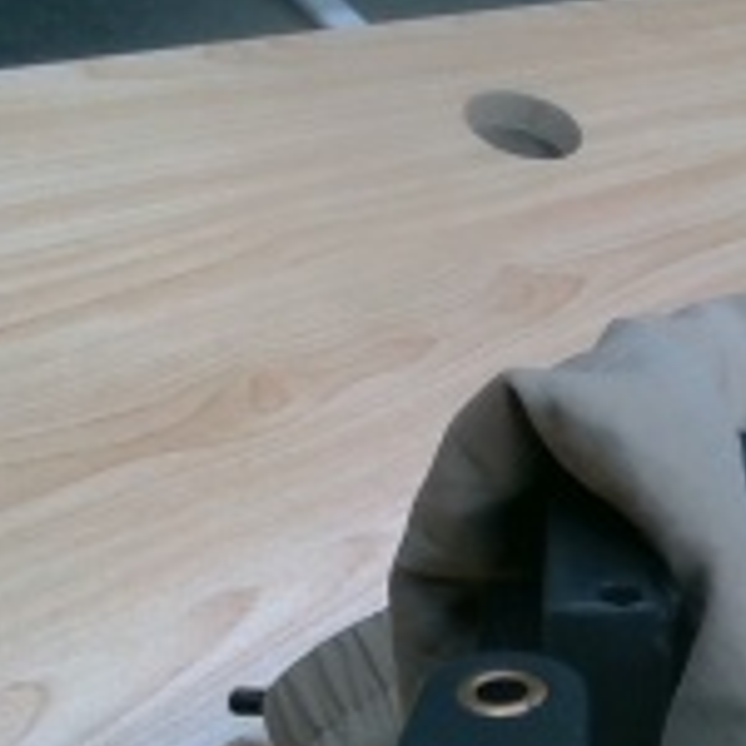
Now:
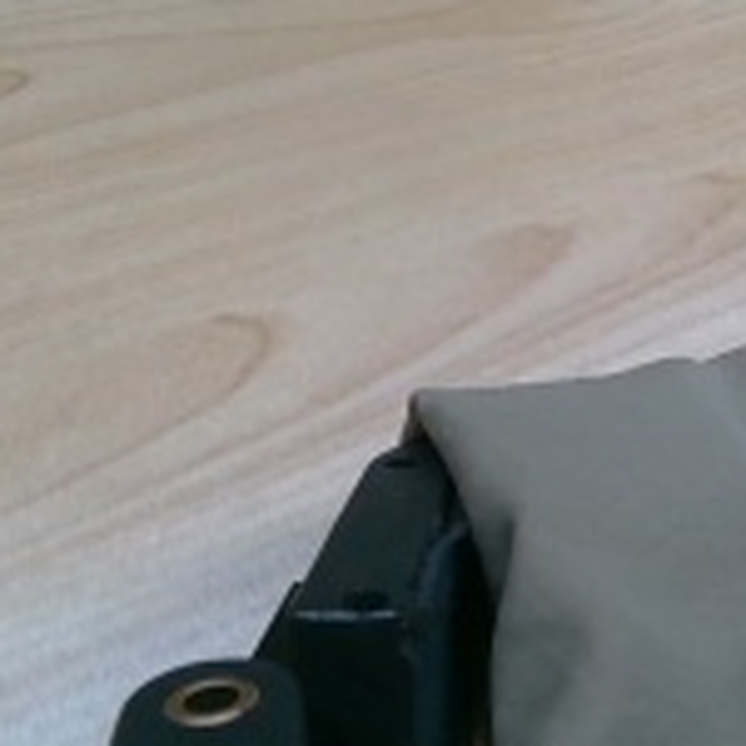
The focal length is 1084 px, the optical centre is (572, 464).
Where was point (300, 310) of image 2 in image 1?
[67, 673]
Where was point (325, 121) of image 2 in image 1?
[79, 528]
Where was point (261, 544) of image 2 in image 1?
out of view
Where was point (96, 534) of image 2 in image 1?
out of view
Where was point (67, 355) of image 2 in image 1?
out of view
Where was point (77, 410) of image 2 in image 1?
out of view
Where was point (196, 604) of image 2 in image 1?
out of view
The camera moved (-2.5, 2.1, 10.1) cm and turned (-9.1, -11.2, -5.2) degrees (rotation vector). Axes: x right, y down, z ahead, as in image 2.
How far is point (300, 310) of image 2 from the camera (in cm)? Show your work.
Same point in image 1: (67, 673)
Lens distortion: small
Corrected for the turn = (67, 673) rotated by (9.1, 11.2, 5.2) degrees = (304, 457)
Disparity in y = 457 - 310 = 147 px
Pixels from centre = 457 - 464 = -7 px
Depth = (focal length * move down - pixels from centre * move ahead) / disparity = (1084 * 2.1 - (-7) * 10.1) / 147 = (2276.4 - (-70.7)) / 147 = 2347.1 / 147 = 16.0 cm
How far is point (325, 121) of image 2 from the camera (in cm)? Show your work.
Same point in image 1: (79, 528)
Lens distortion: small
Corrected for the turn = (79, 528) rotated by (9.1, 11.2, 5.2) degrees = (319, 323)
Disparity in y = 323 - 121 = 202 px
Pixels from centre = 323 - 464 = -141 px
Depth = (focal length * move down - pixels from centre * move ahead) / disparity = (1084 * 2.1 - (-141) * 10.1) / 202 = (2276.4 - (-1424.1)) / 202 = 3700.5 / 202 = 18.3 cm
